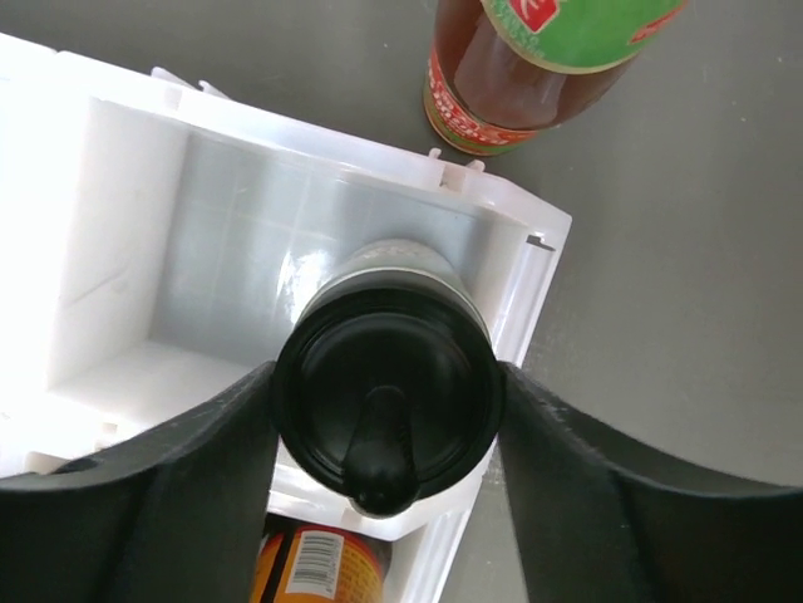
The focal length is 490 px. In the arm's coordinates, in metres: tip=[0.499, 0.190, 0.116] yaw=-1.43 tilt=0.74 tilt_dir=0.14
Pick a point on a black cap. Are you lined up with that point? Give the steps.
Black cap: at (389, 392)
Spot straight below the gripper: (389, 372)
Offset right in the image ≈ 0.000 m
Offset up in the image ≈ 0.005 m (measured in the arm's xy plane; from this camera angle, the point appears below the landing spot)
Image right, in the arm's axes = (cos(yaw), sin(yaw)) = (cos(-1.43), sin(-1.43)) = (0.140, -0.990)
Image up, in the arm's axes = (-sin(yaw), cos(yaw)) = (0.990, 0.140)
Move = offset right × image right + offset up × image up = 0.000 × (0.140, -0.990) + 0.005 × (0.990, 0.140) = (0.005, 0.001) m
Target = tip + move = (0.499, 0.190) + (0.005, 0.001) = (0.504, 0.191) m
Distance to move = √(0.005² + 0.001²) = 0.005 m
Lined up (within 0.02 m)? 0.005 < 0.02, so yes
